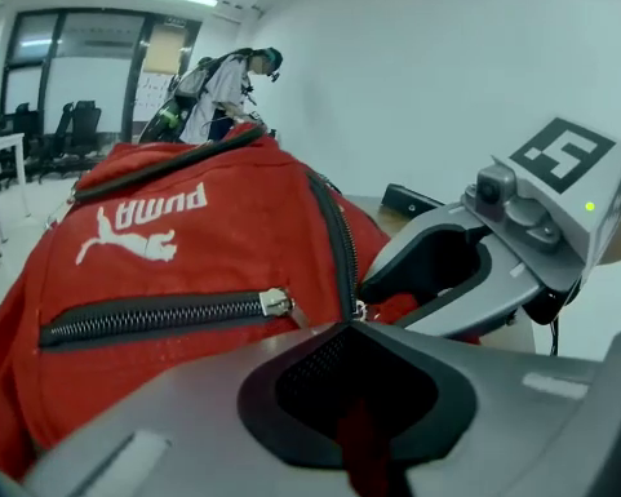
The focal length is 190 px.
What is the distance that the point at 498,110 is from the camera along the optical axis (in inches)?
16.20

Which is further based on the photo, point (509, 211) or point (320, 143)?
point (320, 143)

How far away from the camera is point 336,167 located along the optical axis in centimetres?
111.6

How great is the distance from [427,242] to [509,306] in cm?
7.2

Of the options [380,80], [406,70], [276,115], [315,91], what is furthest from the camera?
[276,115]

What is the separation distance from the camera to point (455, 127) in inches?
22.19

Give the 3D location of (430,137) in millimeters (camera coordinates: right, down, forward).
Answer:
(505, -477, 655)

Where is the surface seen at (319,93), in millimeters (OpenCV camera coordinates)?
(28, -1071, 1117)

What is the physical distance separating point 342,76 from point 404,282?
1.36 m

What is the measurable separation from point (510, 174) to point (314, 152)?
1.33 metres

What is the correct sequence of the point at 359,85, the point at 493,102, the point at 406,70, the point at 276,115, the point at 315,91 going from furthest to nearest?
the point at 276,115
the point at 315,91
the point at 359,85
the point at 406,70
the point at 493,102

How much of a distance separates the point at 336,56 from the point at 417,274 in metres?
1.53

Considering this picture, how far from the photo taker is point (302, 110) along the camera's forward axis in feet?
4.20

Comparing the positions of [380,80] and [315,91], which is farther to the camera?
[315,91]

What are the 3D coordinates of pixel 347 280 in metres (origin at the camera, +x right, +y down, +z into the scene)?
(0.025, 0.022, 0.132)

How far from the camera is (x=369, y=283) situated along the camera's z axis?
137 millimetres

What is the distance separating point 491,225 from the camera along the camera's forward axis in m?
0.09

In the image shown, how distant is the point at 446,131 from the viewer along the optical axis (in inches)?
23.51

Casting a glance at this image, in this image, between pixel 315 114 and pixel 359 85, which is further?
pixel 315 114

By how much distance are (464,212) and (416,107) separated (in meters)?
0.90

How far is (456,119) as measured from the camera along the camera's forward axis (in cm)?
55.1

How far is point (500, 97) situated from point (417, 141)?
39.8 centimetres

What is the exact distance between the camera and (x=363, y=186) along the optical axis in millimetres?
985
